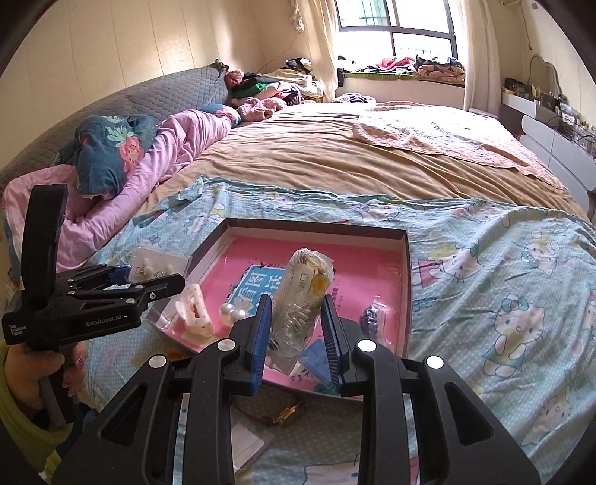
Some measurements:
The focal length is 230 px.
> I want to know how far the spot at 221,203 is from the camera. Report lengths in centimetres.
About 52 cm.
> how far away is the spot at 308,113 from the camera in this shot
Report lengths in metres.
About 1.22 m.
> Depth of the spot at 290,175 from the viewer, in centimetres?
About 57 cm.
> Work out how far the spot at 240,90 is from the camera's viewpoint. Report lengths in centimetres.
About 171 cm.
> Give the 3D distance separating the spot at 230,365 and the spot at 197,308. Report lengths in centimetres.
About 22 cm.
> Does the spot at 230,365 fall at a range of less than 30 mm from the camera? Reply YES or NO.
NO.
